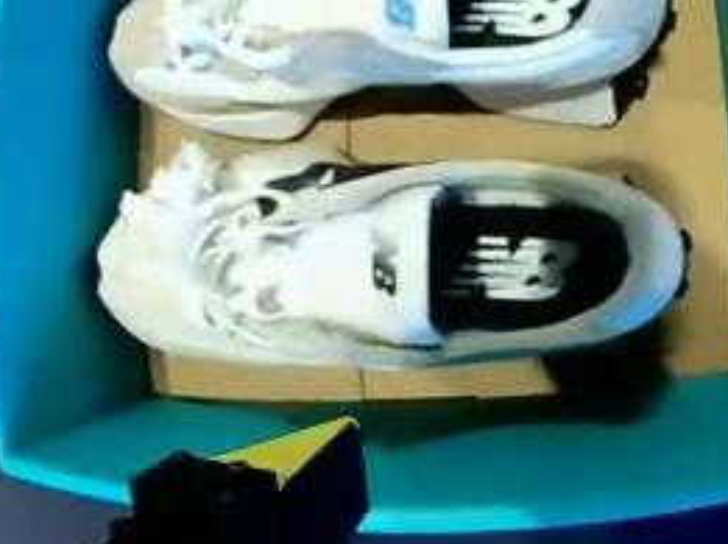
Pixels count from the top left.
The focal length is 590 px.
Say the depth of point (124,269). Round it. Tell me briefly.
Measured from the camera, point (124,269) is 27 cm away.
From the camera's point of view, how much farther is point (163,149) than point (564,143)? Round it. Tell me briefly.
The range offset of point (163,149) beyond point (564,143) is 6 cm.
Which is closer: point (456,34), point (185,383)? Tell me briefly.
Of point (456,34) and point (185,383), the shallower in depth is point (456,34).
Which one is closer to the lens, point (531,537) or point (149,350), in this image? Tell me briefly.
From the camera's viewpoint, the closer of point (531,537) and point (149,350) is point (531,537).
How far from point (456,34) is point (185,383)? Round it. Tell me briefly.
The segment joining point (185,383) and point (456,34) has a length of 25 cm.
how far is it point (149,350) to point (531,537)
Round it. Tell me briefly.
In the real scene, point (149,350) and point (531,537) are separated by 26 cm, point to point.
